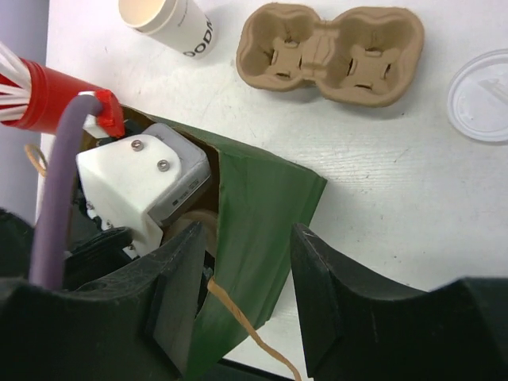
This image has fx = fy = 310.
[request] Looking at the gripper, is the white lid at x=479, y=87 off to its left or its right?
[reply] The white lid at x=479, y=87 lies to the gripper's right.
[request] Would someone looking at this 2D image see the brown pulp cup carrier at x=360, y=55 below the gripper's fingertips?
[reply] No.
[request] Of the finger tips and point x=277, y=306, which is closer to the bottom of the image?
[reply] Point x=277, y=306 is closer to the bottom edge than the finger tips.
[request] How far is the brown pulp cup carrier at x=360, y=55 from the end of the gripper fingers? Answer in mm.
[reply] The distance separating the brown pulp cup carrier at x=360, y=55 from the fingertips is 321 mm.
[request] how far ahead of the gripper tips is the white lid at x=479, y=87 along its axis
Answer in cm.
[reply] In the pointing direction, the distance still to close between the jaws and the white lid at x=479, y=87 is 21 cm.
